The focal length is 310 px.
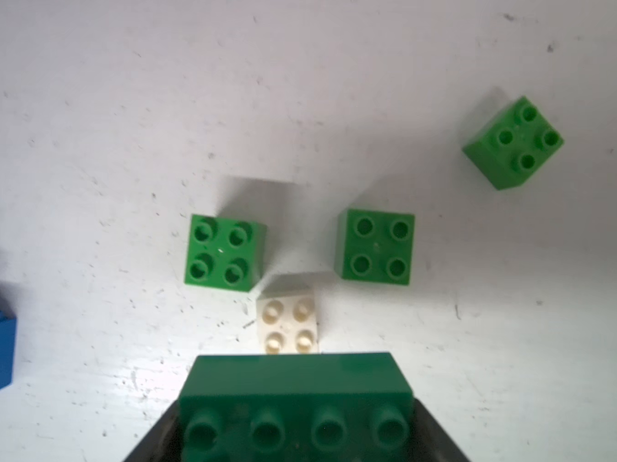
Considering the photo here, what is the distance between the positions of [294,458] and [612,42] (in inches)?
10.27

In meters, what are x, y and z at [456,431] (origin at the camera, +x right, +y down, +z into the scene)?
(0.087, 0.110, 0.182)

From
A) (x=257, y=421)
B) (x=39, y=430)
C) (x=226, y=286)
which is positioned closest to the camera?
(x=257, y=421)

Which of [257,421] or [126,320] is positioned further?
[126,320]

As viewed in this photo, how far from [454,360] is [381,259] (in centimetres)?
8.7

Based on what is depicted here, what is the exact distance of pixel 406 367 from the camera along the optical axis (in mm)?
182

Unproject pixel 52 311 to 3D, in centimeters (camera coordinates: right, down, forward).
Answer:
(-15.4, 4.5, 17.8)

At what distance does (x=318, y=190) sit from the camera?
182mm

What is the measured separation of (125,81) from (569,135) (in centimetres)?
26.1

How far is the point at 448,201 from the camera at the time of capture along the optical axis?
0.184 metres

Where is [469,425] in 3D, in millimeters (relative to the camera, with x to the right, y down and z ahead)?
(94, 107, 182)

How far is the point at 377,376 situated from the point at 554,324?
155mm

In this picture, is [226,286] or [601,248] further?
[601,248]

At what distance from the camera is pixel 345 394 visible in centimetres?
8.1

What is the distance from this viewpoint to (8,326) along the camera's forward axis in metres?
0.173

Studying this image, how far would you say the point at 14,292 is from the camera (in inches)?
7.00

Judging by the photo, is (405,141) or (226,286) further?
(405,141)

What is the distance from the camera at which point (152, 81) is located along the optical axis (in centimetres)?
18.1

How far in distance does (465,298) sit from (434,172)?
0.071 m

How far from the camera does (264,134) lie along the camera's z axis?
182 mm

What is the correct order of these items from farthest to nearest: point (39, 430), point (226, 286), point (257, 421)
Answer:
point (39, 430), point (226, 286), point (257, 421)

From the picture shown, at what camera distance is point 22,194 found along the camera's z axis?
0.178 m

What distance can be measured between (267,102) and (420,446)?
168 millimetres
